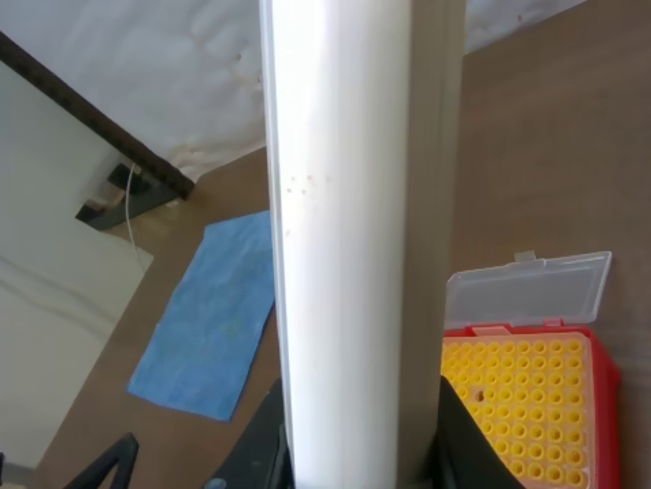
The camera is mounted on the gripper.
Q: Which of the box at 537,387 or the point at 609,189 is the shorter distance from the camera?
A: box at 537,387
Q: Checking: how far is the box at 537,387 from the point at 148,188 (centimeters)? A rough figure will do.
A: 136
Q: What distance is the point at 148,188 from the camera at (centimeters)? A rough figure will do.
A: 140
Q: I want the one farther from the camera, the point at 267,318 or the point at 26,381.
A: point at 26,381
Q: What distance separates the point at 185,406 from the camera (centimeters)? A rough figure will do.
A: 57
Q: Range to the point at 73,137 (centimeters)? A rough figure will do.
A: 182
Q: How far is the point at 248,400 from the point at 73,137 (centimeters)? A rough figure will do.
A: 171
